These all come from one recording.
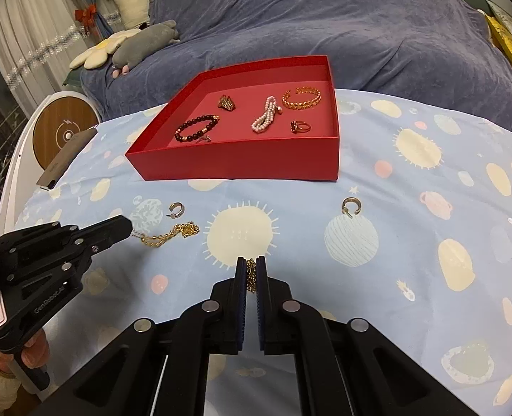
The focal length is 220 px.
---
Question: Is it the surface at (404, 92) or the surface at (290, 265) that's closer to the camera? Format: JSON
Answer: {"estimate": "surface at (290, 265)"}

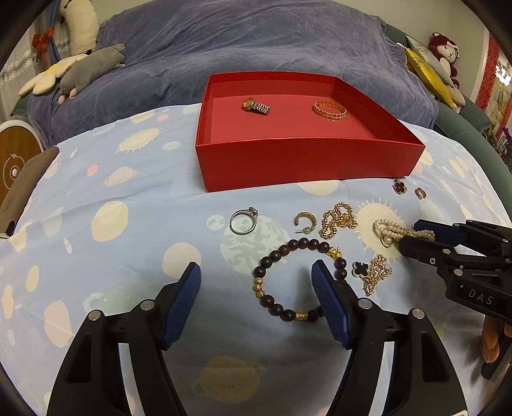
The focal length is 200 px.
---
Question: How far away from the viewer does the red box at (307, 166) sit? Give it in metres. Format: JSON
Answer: {"estimate_m": 0.162}

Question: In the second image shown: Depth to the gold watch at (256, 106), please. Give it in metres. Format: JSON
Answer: {"estimate_m": 0.260}

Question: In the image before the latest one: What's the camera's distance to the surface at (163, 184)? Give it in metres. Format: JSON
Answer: {"estimate_m": 0.252}

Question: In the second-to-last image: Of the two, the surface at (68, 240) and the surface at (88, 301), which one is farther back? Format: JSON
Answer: {"estimate": "surface at (88, 301)"}

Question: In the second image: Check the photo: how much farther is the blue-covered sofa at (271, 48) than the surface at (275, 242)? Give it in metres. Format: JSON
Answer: {"estimate_m": 0.553}

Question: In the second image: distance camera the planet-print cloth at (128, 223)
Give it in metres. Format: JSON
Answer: {"estimate_m": 0.146}

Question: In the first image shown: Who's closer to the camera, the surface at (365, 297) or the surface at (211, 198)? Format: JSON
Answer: {"estimate": "surface at (365, 297)"}

